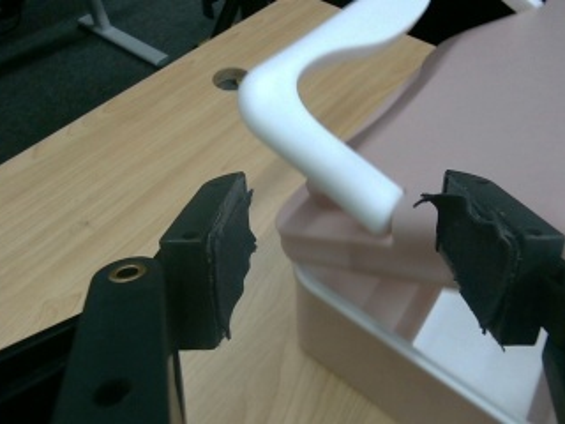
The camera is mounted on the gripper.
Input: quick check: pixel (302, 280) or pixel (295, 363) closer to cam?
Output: Pixel (302, 280).
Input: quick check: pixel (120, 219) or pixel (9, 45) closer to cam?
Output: Pixel (120, 219).
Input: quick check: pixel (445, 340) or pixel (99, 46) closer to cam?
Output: Pixel (445, 340).
